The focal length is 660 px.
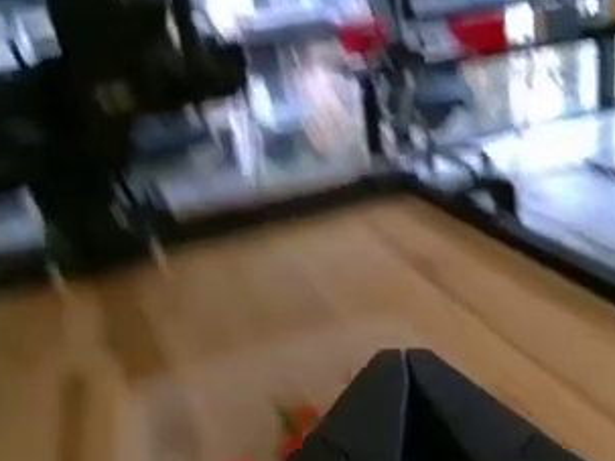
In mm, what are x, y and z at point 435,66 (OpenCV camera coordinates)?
(582, -741, 2999)

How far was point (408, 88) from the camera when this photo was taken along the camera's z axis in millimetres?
3395

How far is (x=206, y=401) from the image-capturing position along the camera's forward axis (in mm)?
455

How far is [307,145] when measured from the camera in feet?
11.25

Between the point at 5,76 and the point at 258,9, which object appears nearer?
the point at 5,76

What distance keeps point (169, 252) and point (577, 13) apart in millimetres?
2915

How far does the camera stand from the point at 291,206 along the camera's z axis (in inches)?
32.32

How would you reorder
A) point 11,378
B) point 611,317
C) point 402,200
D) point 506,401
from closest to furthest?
1. point 506,401
2. point 611,317
3. point 11,378
4. point 402,200

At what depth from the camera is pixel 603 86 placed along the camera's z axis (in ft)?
13.21

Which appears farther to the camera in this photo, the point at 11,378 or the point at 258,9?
the point at 258,9

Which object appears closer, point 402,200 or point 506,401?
point 506,401

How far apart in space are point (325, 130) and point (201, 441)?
309.3 cm

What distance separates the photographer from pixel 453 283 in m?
0.57

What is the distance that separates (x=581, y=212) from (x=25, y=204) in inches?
109.70

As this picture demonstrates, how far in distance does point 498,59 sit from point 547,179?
31.35 inches

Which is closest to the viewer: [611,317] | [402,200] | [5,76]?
[611,317]

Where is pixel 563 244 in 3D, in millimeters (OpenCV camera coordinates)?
(235, 13, 592)

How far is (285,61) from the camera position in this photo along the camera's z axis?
3.33 m

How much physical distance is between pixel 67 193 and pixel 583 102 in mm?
3945

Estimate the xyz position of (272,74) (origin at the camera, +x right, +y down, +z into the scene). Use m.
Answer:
(-0.166, -0.771, 3.328)

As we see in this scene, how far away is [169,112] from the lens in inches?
23.62

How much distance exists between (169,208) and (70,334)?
22.4 cm

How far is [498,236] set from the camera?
0.65 meters
